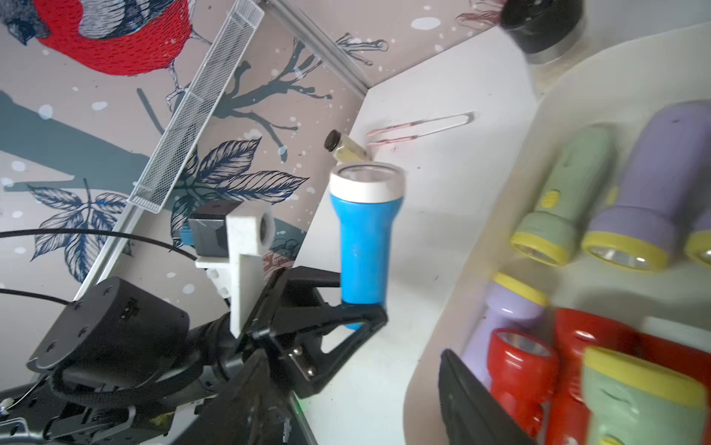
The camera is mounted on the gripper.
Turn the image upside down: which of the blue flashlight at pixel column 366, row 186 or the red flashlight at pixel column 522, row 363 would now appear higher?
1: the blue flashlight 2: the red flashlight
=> 2
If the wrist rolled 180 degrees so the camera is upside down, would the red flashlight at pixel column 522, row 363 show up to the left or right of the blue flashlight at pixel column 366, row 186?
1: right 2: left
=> 2
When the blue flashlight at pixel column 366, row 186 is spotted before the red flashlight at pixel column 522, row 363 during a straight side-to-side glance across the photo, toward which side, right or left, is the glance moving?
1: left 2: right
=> 2
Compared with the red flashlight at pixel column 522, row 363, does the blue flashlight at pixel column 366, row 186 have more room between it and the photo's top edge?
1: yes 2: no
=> 2
